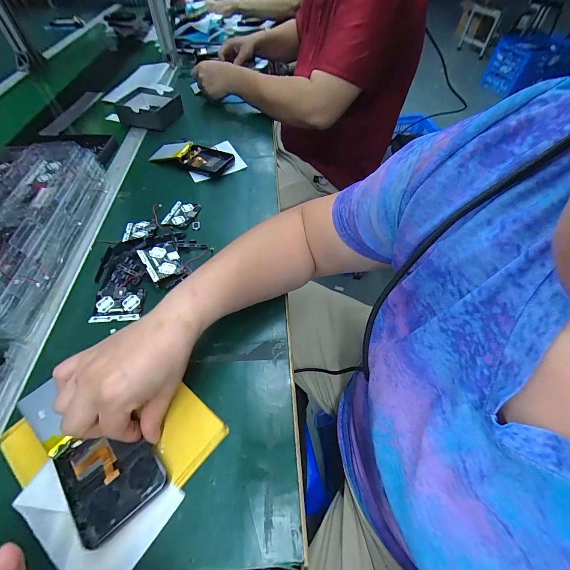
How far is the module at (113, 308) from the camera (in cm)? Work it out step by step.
Edges: (87, 321), (145, 290)
Actual span ~ 8.7 cm
Span in pixels = sqrt((145 - 87)**2 + (321 - 290)**2) = 66 px
Focal length ~ 280 px
Depth = focal length * actual span / span in pixels = 280 * 8.7 / 66 = 36.9 cm
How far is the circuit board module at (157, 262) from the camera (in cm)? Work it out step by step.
Edges: (142, 264), (177, 250)
Actual span ~ 5.5 cm
Span in pixels = sqrt((177 - 142)**2 + (264 - 250)**2) = 38 px
Depth = focal length * actual span / span in pixels = 280 * 5.5 / 38 = 40.5 cm
